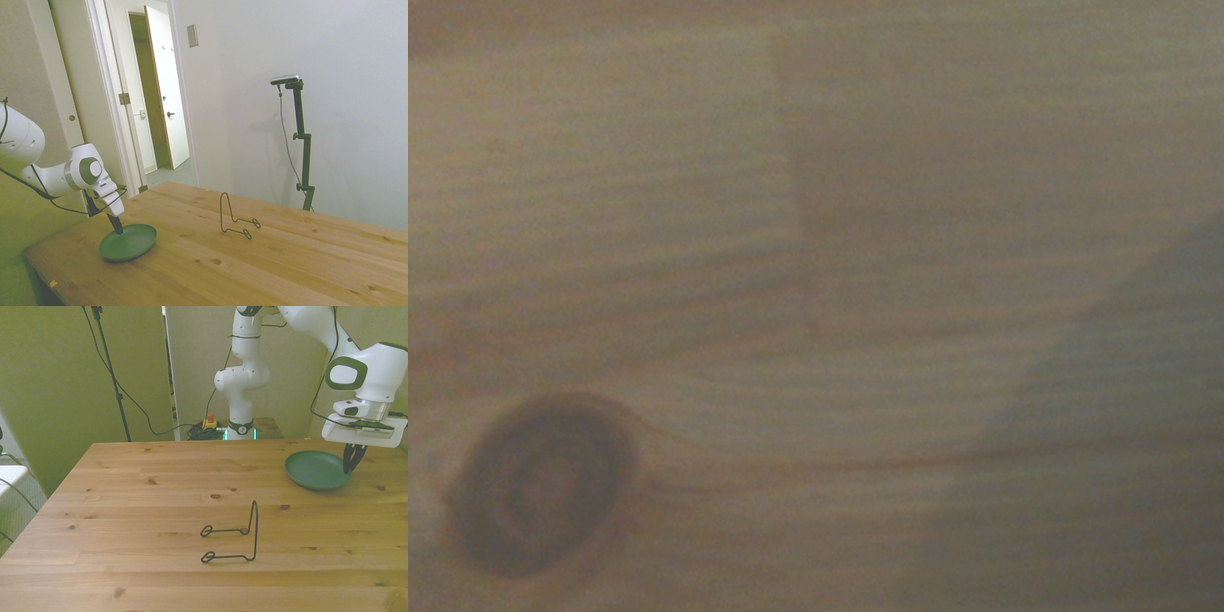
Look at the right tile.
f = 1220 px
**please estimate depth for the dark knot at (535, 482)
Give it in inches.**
6.4 in.

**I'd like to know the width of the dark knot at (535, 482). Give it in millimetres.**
20 mm.

